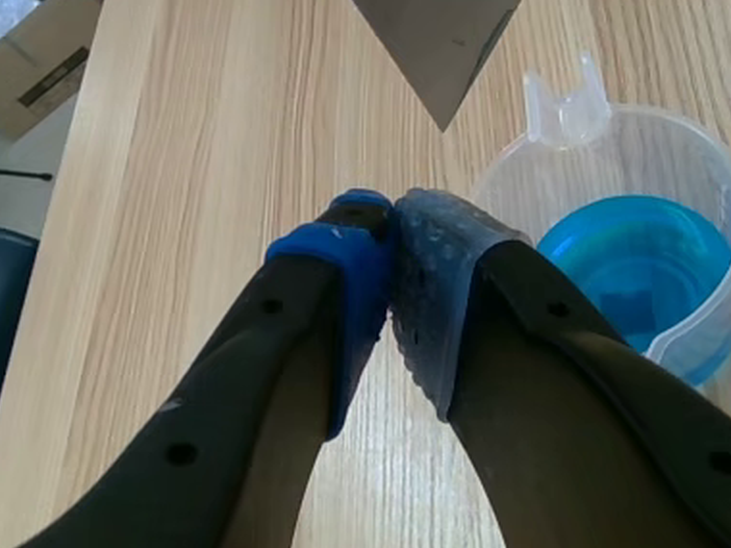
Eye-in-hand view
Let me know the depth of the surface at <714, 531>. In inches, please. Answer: roughly 2.4 inches
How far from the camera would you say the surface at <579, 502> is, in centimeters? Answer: roughly 8.0 centimeters
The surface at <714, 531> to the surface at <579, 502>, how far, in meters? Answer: roughly 0.020 meters
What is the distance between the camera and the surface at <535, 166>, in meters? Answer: roughly 0.282 meters
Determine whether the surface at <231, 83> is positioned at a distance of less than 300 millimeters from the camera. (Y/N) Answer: N
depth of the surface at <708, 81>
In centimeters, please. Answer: roughly 35.1 centimeters
